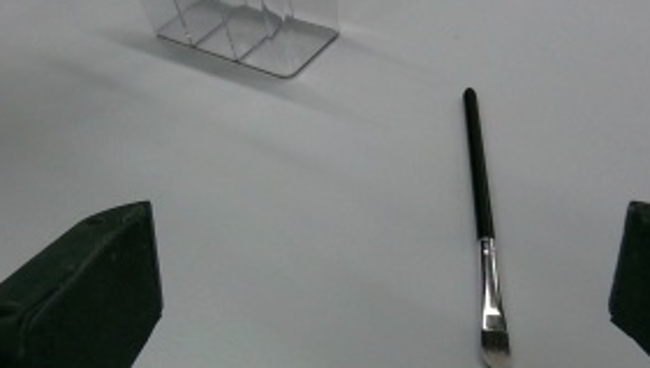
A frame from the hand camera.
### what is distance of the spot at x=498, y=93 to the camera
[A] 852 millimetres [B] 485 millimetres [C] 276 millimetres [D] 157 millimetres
[C]

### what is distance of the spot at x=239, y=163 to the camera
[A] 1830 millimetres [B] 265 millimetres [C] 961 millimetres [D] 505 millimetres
[B]

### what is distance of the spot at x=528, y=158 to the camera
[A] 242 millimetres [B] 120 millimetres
[A]

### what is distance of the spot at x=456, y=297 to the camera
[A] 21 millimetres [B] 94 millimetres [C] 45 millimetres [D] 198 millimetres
[D]

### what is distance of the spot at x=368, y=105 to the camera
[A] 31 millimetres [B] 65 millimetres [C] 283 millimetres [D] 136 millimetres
[C]

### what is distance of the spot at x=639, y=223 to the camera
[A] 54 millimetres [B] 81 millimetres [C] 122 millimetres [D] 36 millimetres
[B]

